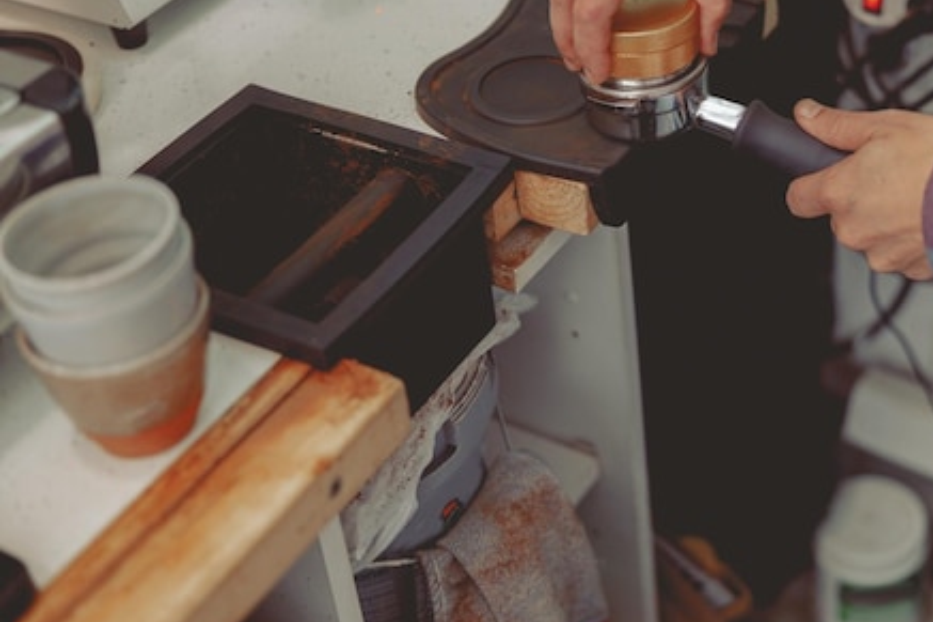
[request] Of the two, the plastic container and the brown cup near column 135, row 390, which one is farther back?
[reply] the plastic container
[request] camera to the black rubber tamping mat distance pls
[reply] 135 centimeters
